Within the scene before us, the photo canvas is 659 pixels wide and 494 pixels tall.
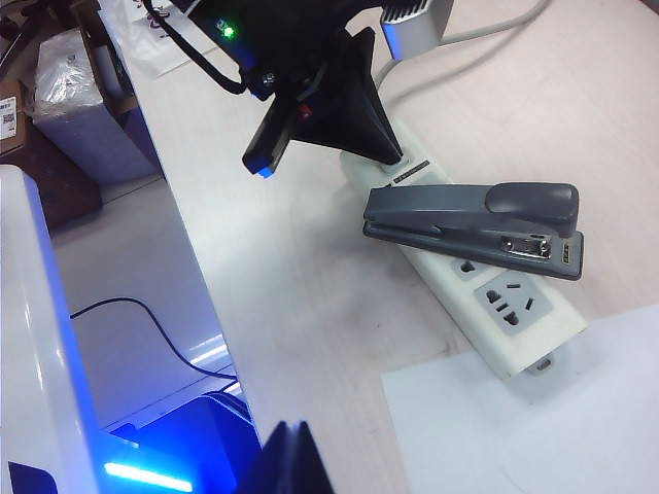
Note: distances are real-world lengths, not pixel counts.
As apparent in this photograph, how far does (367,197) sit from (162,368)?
84.9cm

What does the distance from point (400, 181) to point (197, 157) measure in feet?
0.621

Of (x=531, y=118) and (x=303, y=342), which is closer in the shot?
(x=303, y=342)

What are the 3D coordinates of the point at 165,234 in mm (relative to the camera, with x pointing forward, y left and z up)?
(1177, 427, 28)

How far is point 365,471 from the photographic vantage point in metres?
0.285

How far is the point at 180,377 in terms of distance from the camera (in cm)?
101.5

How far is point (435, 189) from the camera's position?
27.9 centimetres

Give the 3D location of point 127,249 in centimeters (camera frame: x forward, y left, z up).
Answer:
(117.1, 51.9, -1.0)

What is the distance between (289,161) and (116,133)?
0.814 metres

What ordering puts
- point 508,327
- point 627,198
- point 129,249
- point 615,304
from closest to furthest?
point 508,327 < point 615,304 < point 627,198 < point 129,249

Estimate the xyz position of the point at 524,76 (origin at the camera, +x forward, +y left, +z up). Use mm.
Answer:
(402, -161, 144)

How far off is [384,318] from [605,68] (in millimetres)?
285

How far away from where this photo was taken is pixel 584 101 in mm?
382

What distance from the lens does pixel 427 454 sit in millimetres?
284

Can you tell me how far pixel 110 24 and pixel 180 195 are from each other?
9.47 inches

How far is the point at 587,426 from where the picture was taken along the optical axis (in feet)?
0.916

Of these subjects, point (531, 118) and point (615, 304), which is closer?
point (615, 304)

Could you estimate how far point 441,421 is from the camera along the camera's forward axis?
0.956 feet

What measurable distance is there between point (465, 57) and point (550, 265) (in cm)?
22.8

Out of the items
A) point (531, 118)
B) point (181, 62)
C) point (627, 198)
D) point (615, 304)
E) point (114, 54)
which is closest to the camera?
point (615, 304)

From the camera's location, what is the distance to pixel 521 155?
0.368 meters

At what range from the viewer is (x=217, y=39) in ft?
0.850
